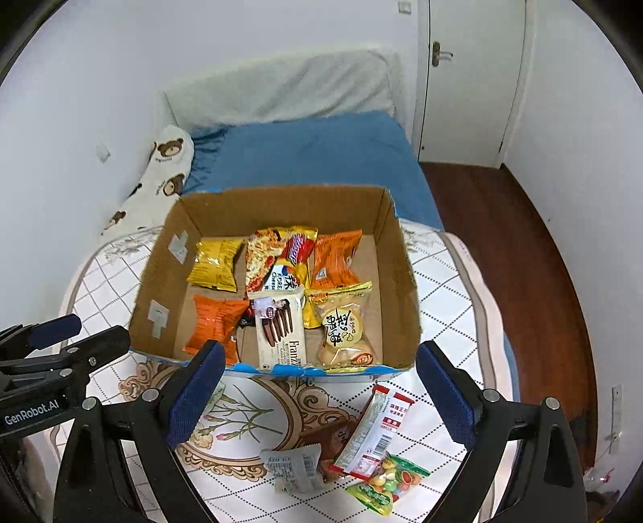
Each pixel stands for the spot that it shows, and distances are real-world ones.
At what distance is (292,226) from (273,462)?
347 millimetres

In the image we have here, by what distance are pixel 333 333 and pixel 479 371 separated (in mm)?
214

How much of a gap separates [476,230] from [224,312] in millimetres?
1462

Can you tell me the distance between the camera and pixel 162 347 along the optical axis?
11.70 inches

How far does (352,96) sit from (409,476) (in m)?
1.65

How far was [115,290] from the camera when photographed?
356mm

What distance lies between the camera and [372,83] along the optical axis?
44.82 inches

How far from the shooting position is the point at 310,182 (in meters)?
0.97

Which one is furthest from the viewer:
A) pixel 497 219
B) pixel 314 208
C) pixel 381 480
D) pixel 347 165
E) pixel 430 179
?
pixel 430 179

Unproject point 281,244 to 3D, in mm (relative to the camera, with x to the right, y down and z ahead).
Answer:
(-58, -41, 367)

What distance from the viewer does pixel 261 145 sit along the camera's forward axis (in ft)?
3.88

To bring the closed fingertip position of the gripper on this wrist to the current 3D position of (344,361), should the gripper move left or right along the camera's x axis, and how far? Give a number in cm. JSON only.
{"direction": "right", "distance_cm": 2.8}

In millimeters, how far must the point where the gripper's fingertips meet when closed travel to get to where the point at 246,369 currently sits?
116

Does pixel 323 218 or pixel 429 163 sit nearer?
pixel 323 218

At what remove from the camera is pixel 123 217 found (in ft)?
2.94

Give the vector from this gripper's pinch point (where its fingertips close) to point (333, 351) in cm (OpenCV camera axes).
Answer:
(1.5, 5.8, 15.7)

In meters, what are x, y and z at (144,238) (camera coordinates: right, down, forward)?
(-0.381, -0.072, 0.440)

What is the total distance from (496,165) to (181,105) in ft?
7.96

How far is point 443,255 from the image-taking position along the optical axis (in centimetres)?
39.8

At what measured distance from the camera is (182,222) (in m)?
0.36

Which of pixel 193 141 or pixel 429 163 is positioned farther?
pixel 429 163

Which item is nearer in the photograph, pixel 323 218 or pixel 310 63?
pixel 323 218

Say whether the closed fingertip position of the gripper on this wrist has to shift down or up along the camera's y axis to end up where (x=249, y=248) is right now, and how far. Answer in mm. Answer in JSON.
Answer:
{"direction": "up", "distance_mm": 73}

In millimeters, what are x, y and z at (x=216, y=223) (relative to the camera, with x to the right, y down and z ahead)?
(-169, -79, 377)

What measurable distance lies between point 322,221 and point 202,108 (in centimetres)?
151.7

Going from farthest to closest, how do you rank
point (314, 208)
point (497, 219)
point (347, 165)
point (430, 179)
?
point (430, 179) → point (497, 219) → point (347, 165) → point (314, 208)

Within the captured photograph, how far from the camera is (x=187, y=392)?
0.07 m
